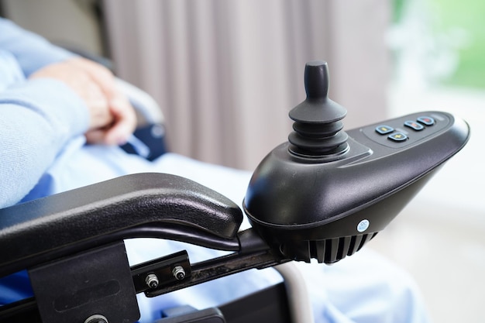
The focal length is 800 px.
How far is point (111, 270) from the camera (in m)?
0.480
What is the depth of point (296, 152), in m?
0.514
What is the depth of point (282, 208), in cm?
49.3
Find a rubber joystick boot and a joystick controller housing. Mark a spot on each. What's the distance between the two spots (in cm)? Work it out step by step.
Rubber joystick boot: at (318, 118), depth ≈ 50.0 cm
Joystick controller housing: at (342, 174), depth ≈ 49.3 cm
Difference across the image ≈ 3.8 cm
Depth difference = 50.0 - 49.3 = 0.7 cm
Total distance = √(difference across the image² + depth difference²) = √(3.8² + 0.7²) = 3.9 cm
